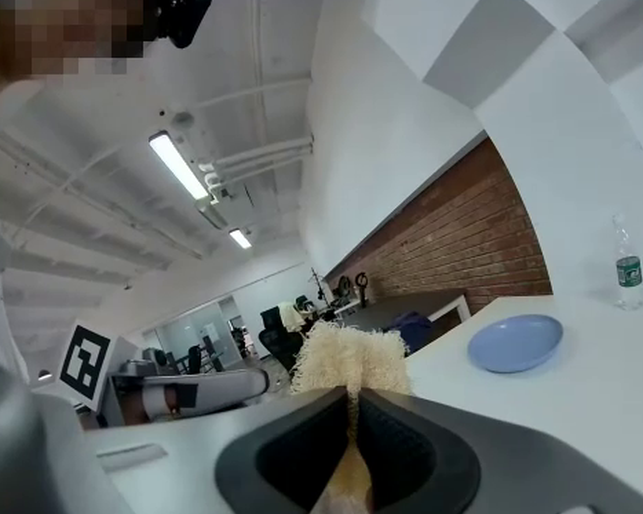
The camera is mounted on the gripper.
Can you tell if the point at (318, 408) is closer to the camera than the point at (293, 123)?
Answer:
yes
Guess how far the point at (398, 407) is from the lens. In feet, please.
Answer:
0.2 ft
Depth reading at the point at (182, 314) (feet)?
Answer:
14.6 ft
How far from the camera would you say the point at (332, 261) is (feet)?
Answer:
11.8 ft
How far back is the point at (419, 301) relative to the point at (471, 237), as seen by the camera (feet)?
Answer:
1.4 ft
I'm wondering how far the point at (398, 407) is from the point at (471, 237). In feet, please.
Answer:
3.9 ft
